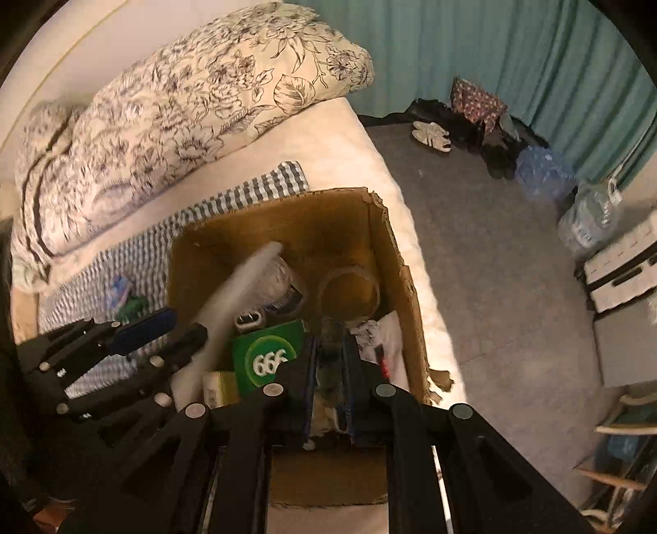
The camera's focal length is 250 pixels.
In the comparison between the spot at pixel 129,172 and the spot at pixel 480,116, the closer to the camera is the spot at pixel 129,172.
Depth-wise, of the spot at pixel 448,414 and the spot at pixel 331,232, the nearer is the spot at pixel 448,414.
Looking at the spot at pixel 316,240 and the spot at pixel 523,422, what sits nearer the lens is the spot at pixel 316,240.
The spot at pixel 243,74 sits 39.5 cm from the camera.
